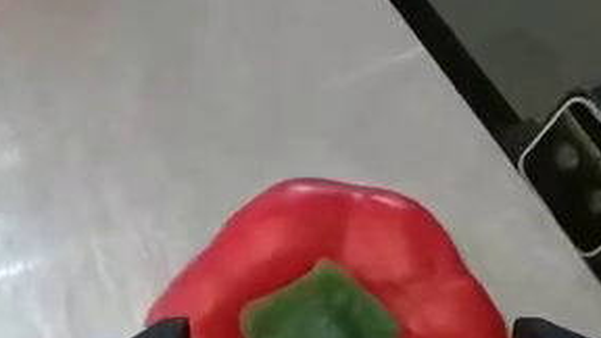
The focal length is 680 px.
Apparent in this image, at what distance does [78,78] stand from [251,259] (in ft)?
0.48

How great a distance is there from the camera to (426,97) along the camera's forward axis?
0.26 meters

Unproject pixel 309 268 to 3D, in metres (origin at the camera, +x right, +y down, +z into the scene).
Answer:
(0.002, 0.020, 0.133)

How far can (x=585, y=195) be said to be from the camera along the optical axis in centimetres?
21.8

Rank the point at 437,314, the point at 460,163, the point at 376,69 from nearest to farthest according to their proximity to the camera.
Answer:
the point at 437,314 < the point at 460,163 < the point at 376,69

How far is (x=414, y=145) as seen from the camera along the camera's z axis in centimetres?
24.7

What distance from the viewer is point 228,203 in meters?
0.23

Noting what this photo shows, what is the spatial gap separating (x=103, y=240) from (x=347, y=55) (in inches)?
4.61

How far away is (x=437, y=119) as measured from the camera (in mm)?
254

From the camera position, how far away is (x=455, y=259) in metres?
0.14

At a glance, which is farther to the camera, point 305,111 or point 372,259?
point 305,111

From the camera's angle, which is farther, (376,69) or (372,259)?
(376,69)

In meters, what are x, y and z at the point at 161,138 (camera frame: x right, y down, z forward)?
(-0.049, -0.010, 0.240)

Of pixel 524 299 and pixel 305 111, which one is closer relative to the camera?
pixel 524 299

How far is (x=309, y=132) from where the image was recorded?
24.6 centimetres

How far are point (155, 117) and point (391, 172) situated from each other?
0.282 ft

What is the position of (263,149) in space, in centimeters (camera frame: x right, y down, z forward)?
(-1.3, -0.6, 24.1)

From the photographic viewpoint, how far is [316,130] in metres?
0.25

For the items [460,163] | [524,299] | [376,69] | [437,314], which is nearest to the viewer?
[437,314]

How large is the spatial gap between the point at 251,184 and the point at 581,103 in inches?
4.26

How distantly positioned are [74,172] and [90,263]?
3.5 cm

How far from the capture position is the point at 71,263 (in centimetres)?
21.1

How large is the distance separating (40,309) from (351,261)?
115 mm
